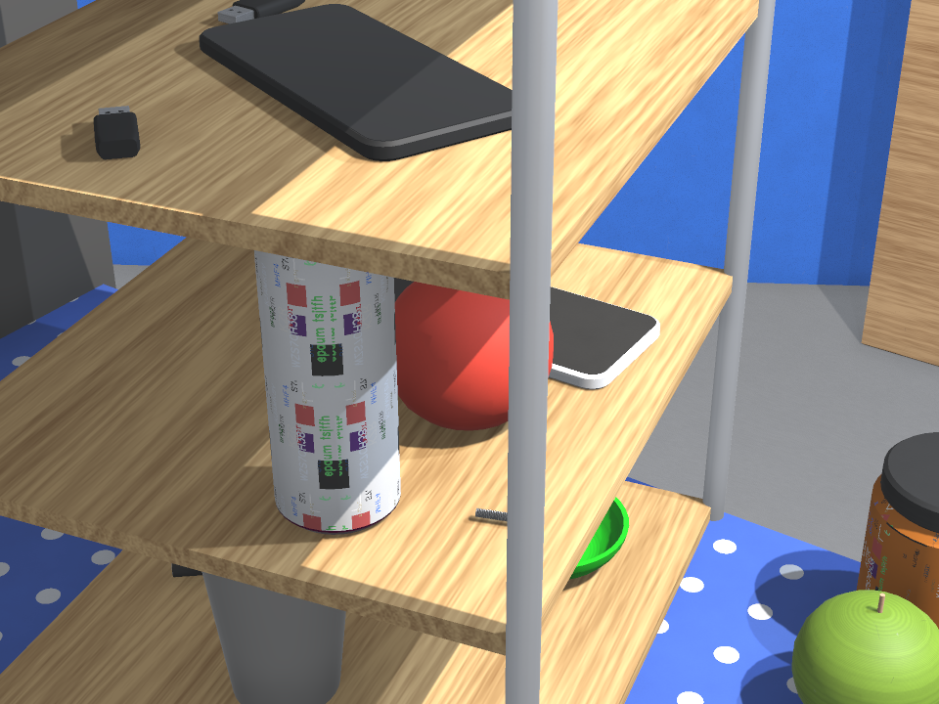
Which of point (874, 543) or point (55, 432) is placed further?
point (874, 543)

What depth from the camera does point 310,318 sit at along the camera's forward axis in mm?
575

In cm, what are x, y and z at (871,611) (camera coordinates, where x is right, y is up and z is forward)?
(19.2, -12.4, 73.2)

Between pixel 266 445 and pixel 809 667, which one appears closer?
pixel 266 445

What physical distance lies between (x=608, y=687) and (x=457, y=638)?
209 mm

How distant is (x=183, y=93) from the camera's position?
2.097ft

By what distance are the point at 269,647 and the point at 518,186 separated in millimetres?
334

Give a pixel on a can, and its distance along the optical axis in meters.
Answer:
(330, 392), 0.591 meters

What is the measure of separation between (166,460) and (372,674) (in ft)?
0.58

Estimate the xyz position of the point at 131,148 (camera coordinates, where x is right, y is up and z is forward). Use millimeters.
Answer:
(-127, 77, 578)

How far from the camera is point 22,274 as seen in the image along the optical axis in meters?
1.10

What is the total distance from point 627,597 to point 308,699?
0.615 ft

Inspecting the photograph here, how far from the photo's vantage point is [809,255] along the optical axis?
3.07 meters

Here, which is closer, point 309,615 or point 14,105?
point 14,105

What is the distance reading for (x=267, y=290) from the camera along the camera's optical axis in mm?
579

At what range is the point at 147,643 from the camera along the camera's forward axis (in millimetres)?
803

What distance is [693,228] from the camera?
305.4cm

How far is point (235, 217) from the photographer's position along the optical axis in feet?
1.76
